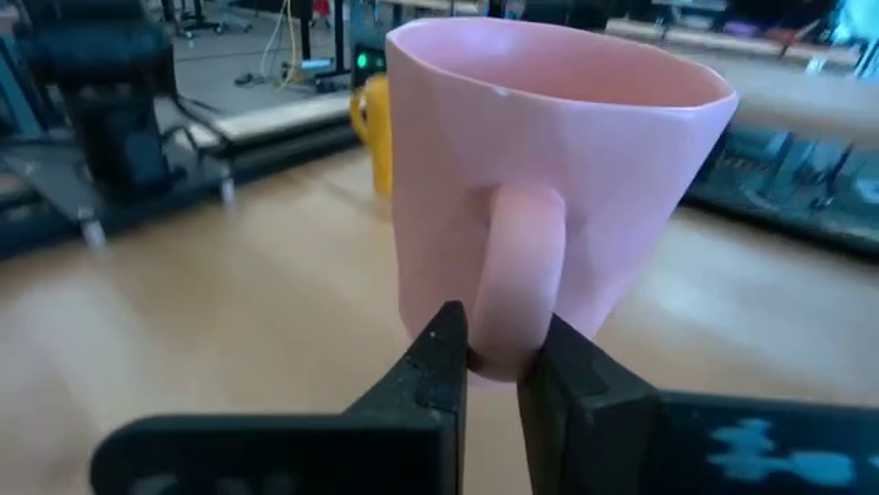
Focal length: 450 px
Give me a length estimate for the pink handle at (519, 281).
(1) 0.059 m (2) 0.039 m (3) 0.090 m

(2)

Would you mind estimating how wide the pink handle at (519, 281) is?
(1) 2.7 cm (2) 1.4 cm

(2)

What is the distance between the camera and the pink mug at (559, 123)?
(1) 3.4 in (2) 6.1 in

(1)

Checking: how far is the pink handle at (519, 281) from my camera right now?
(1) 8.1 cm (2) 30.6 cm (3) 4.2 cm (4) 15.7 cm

(1)

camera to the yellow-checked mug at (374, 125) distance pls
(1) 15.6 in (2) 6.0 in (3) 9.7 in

(1)

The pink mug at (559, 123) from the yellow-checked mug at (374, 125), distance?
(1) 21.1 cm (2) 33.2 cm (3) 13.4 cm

(2)

